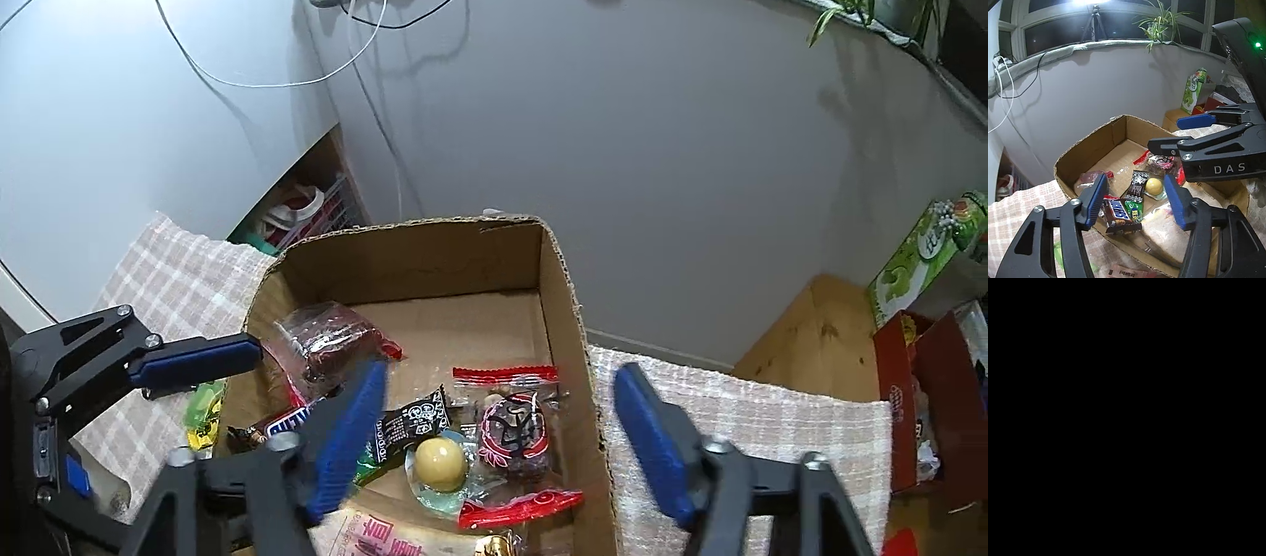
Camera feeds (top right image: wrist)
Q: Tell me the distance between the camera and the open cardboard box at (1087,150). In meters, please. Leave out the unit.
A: 0.208
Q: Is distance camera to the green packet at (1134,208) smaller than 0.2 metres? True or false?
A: true
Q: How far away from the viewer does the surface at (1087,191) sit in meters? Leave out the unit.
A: 0.091
